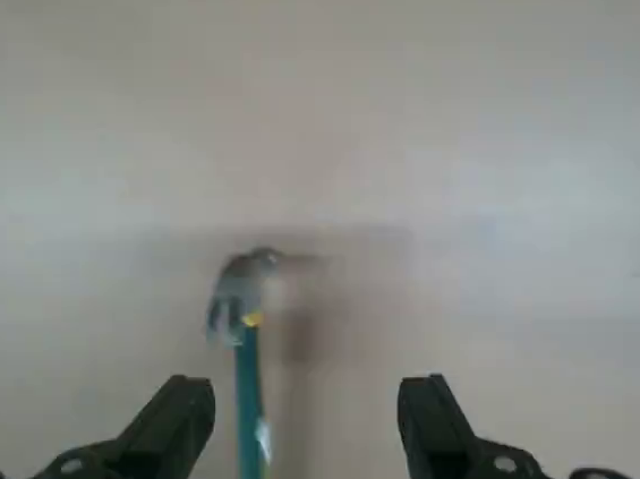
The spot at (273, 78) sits fourteen inches from the camera.
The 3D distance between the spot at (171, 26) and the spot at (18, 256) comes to nine inches.
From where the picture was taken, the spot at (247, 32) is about fourteen inches away.
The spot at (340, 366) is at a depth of fourteen inches.
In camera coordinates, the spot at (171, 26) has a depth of fifteen inches.
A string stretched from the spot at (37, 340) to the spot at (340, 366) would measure eleven inches.
